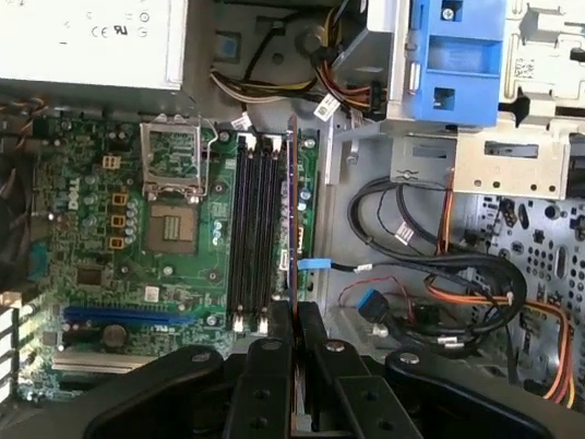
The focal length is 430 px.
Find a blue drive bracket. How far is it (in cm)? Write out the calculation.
Pixel: (457, 13)
Endpoints: (409, 35), (502, 42)
Size in pixels = √((502 − 409)² + (42 − 35)²) = 93 px
Actual size ≈ 4.5 cm
Depth = focal length × actual size ÷ size in pixels = 430 × 4.5 ÷ 93 = 20.8 cm
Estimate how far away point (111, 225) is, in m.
0.356
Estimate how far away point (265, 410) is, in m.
0.080
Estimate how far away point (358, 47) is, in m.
0.252
